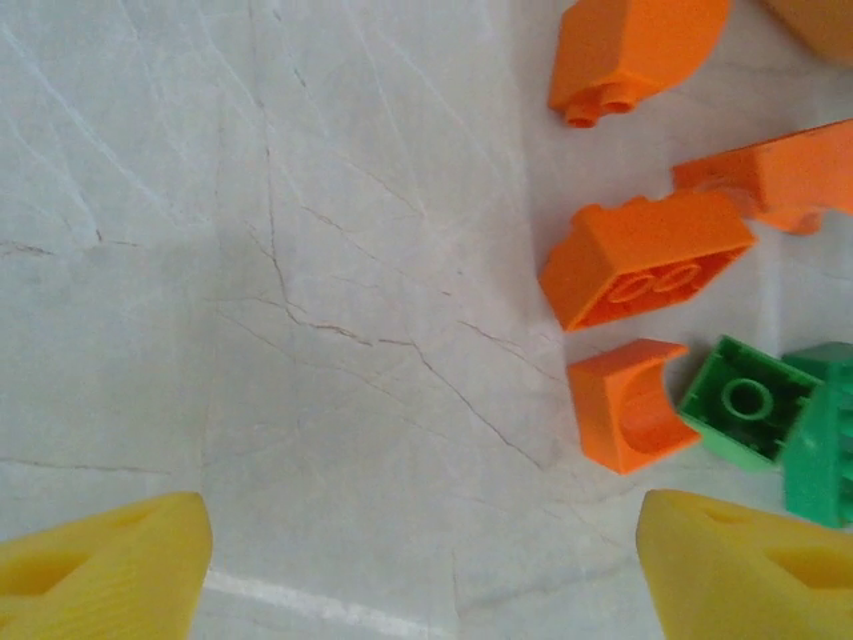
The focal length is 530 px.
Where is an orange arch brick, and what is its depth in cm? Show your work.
Pixel: (629, 423)
Endpoints: (624, 345), (647, 464)
Apparent size = √((647 − 624)² + (464 − 345)²) = 121 px
Real size ≈ 3.7 cm
Depth = focal length × real size / apparent size = 530 × 3.7 / 121 = 16.2 cm
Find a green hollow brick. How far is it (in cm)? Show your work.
Pixel: (748, 400)
Endpoints: (717, 454), (774, 359)
Apparent size = √((774 − 717)² + (454 − 359)²) = 111 px
Real size ≈ 3.6 cm
Depth = focal length × real size / apparent size = 530 × 3.6 / 111 = 17.2 cm
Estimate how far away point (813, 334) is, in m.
0.20
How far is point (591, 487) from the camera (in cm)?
17.4
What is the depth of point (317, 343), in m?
0.14
